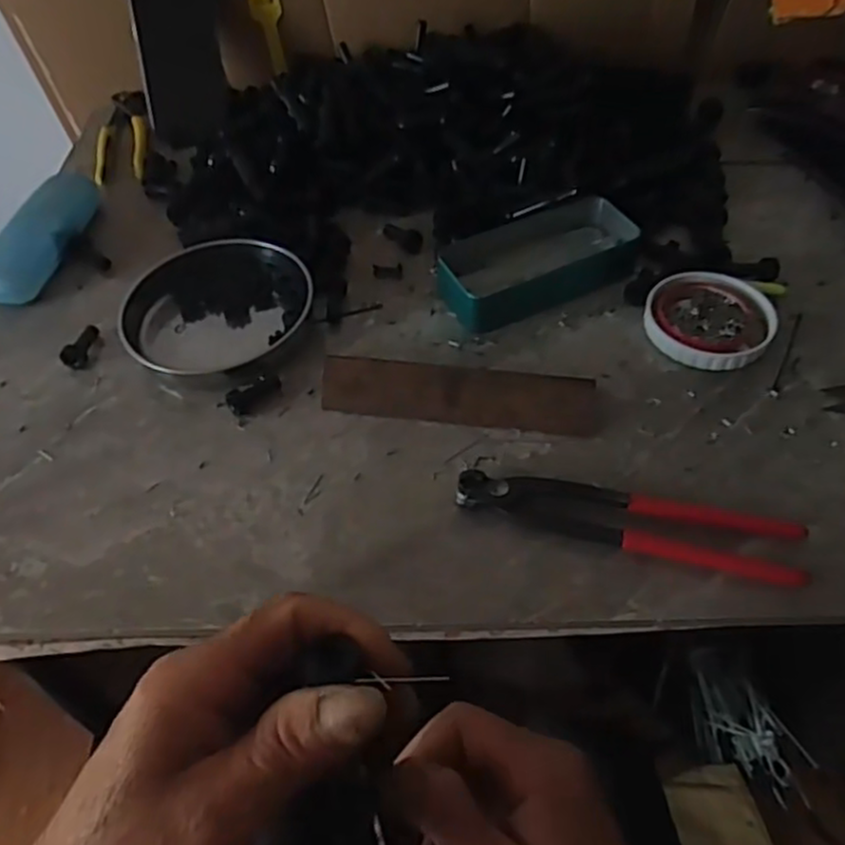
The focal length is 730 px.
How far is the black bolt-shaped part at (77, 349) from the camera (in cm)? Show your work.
Opposite edges: (91, 324), (72, 369)
Actual size across the line of sight ≈ 3.6 cm
Size in pixels = √((91 - 72)² + (369 - 324)²) = 49 px
Distance from the camera = focal length × actual size / size in pixels = 730 × 3.6 / 49 = 53.6 cm
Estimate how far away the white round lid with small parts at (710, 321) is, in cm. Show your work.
Opposite edges: (642, 321), (777, 321)
Actual size across the line of sight ≈ 9.8 cm
Size in pixels = 777 - 642 = 135 px
Distance from the camera = focal length × actual size / size in pixels = 730 × 9.8 / 135 = 53.0 cm
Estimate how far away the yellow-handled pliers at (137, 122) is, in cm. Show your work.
Opposite edges: (112, 97), (105, 181)
Actual size across the line of sight ≈ 8.4 cm
Size in pixels = √((112 - 105)² + (181 - 97)²) = 84 px
Distance from the camera = focal length × actual size / size in pixels = 730 × 8.4 / 84 = 73.0 cm
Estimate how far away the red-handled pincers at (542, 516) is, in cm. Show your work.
Opposite edges: (456, 504), (803, 572)
Actual size across the line of sight ≈ 20.6 cm
Size in pixels = √((803 - 456)² + (572 - 504)²) = 354 px
Distance from the camera = focal length × actual size / size in pixels = 730 × 20.6 / 354 = 42.5 cm
